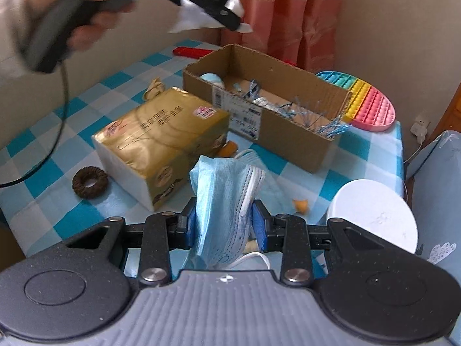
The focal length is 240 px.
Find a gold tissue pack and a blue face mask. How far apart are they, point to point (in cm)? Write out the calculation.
Gold tissue pack: pixel (160, 143), depth ≈ 23.8 cm
Blue face mask: pixel (225, 198), depth ≈ 12.6 cm
Offset in the image plane ≈ 7.4 cm
Depth offset = 23.8 − 12.6 = 11.2 cm
Straight-line distance = √(offset in the image plane² + depth offset²) = √(7.4² + 11.2²) = 13.4 cm
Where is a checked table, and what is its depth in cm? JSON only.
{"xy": [39, 185], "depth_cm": 24.8}
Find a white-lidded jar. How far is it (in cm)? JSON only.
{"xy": [375, 218], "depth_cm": 18.1}
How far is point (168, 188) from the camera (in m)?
0.248
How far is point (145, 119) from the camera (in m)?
0.261
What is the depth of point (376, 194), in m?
0.201
